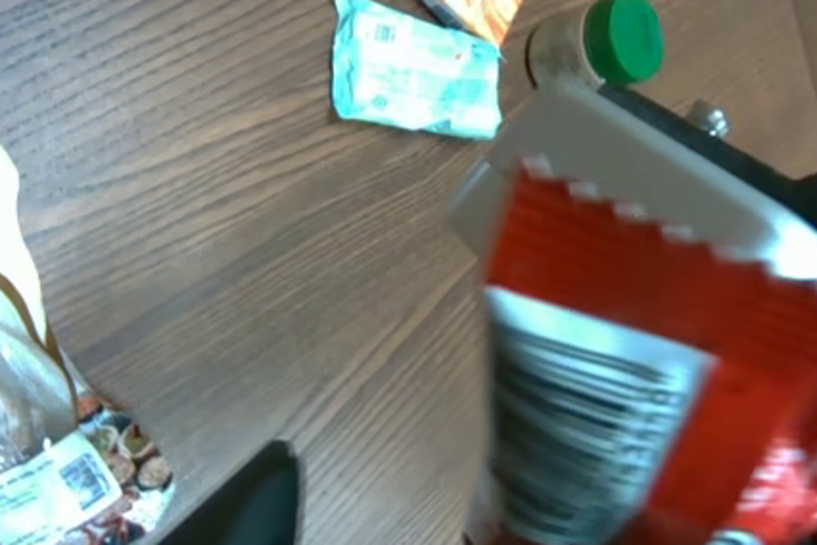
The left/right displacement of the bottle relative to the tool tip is 0.107 metres to the right.
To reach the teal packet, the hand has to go left.
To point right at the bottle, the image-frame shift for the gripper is up.
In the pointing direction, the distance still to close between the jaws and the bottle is 0.398 metres.
